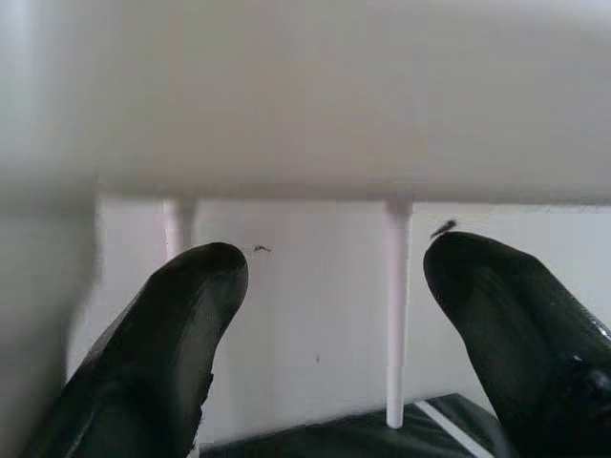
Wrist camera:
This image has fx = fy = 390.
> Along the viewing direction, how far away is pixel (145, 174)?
91 mm
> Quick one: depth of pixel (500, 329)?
68 mm
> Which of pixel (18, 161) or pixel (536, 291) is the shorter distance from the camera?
pixel (536, 291)
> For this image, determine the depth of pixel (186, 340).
65 mm
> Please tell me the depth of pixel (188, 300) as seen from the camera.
67 mm
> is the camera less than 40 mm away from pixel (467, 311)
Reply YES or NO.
NO
